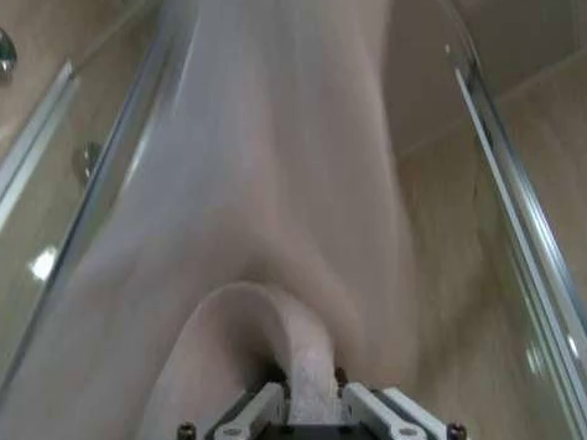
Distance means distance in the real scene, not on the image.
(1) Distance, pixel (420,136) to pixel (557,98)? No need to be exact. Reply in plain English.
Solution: I get 40 centimetres.
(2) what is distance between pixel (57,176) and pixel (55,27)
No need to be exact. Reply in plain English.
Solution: I'd say 33 centimetres.
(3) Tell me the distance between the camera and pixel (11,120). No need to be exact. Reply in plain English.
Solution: Close to 81 centimetres.
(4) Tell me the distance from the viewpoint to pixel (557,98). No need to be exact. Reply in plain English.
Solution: Looks like 123 centimetres.
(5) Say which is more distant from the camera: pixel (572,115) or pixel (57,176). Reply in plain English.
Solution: That's pixel (572,115).
